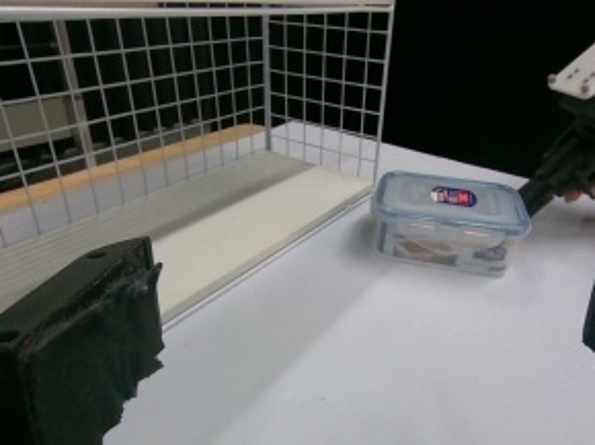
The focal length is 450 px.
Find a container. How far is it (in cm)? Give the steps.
Location: (452, 222)
Endpoints: (372, 212), (527, 234)
Apparent size = √((527 − 372)² + (234 − 212)²) = 157 px
Actual size ≈ 12.4 cm
Depth = focal length × actual size / apparent size = 450 × 12.4 / 157 = 35.5 cm
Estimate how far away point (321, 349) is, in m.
0.290
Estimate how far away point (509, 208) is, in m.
0.380
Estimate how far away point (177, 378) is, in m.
0.263
